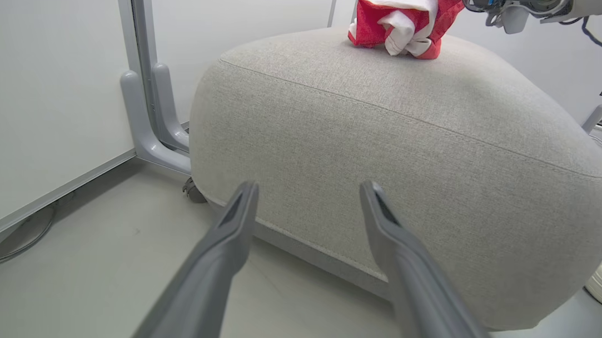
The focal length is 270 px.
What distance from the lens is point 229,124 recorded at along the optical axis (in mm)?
367

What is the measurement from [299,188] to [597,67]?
1.482 m

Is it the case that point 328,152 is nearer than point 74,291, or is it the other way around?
point 328,152

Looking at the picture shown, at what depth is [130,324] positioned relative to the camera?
0.395 metres

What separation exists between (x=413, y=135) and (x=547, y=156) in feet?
0.435

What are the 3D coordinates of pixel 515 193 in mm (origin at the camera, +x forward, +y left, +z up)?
(250, -212, -24)

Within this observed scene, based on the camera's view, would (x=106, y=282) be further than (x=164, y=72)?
No

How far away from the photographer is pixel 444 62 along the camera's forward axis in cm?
39.5

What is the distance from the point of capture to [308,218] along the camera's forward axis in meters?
0.375

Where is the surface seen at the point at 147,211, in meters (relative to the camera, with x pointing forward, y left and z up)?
(0.575, 0.318, -0.088)

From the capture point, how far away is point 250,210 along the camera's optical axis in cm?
9.1

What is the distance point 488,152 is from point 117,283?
0.557 meters

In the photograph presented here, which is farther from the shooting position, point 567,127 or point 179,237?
point 179,237

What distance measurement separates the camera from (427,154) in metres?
0.276

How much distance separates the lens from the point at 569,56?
102.6cm

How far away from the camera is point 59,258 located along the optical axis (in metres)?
0.463

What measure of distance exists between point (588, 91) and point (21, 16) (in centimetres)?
179.2
